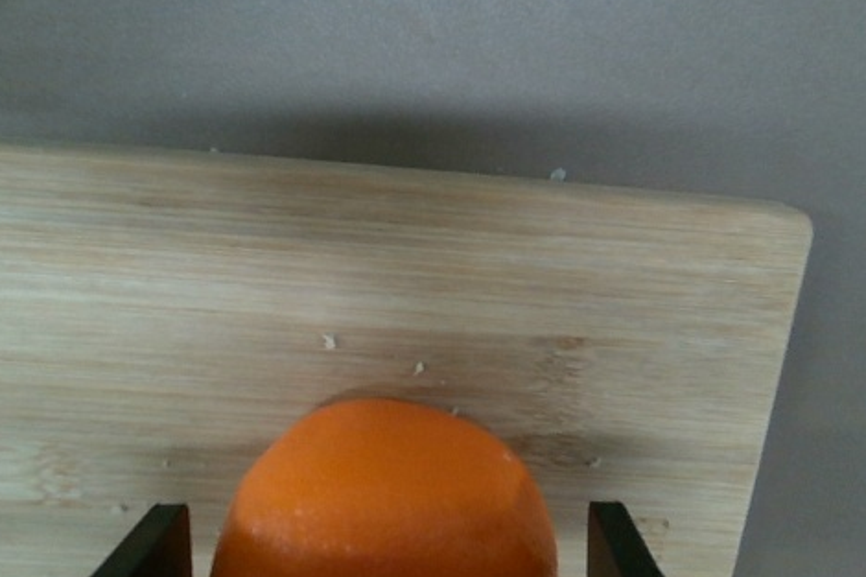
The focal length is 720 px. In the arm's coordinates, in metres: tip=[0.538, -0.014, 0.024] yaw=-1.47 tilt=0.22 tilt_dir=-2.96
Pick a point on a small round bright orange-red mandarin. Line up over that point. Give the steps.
Small round bright orange-red mandarin: at (386, 552)
Spot straight below the gripper: (390, 521)
Error right in the picture: about 0.001 m
Error up in the picture: about 0.017 m (measured parallel to the ground, though from here the point appears below the landing spot)
Picture right, in the arm's axes = (cos(yaw), sin(yaw)) = (cos(-1.47), sin(-1.47)) = (0.101, -0.995)
Picture up, in the arm's axes = (-sin(yaw), cos(yaw)) = (0.995, 0.101)
Move = error right * picture right + error up * picture up = 0.001 * (0.101, -0.995) + 0.017 * (0.995, 0.101) = (0.017, 0.001) m
New position = tip + move = (0.538, -0.014) + (0.017, 0.001) = (0.555, -0.013) m
Distance to move = sqrt(0.017^2 + 0.001^2) = 0.017 m
Lined up before moving (within 0.02 m)? 0.017 < 0.02, so yes
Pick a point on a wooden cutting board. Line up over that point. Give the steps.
Wooden cutting board: at (83, 330)
Spot straight below the gripper: (390, 521)
Error right in the picture: about -0.072 m
Error up in the picture: about 0.041 m
Picture right, in the arm's axes = (cos(yaw), sin(yaw)) = (cos(-1.47), sin(-1.47)) = (0.101, -0.995)
Picture up, in the arm's axes = (-sin(yaw), cos(yaw)) = (0.995, 0.101)
Move = error right * picture right + error up * picture up = -0.072 * (0.101, -0.995) + 0.041 * (0.995, 0.101) = (0.034, 0.076) m
New position = tip + move = (0.538, -0.014) + (0.034, 0.076) = (0.572, 0.062) m
Distance to move = sqrt(0.034^2 + 0.076^2) = 0.083 m
Lined up before moving (within 0.02 m)? 0.083 >= 0.02, so no
